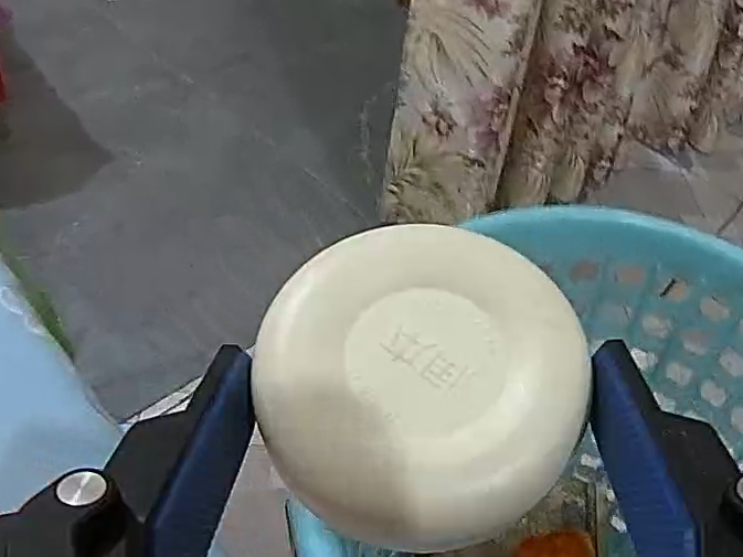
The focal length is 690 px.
How wide does the round white soap bar measure?
A: 2.2 in
B: 4.4 in
C: 1.1 in
-> A
What depth would a depth sensor at the camera report for the round white soap bar?
A: 8.8 in
B: 4.2 in
-> B
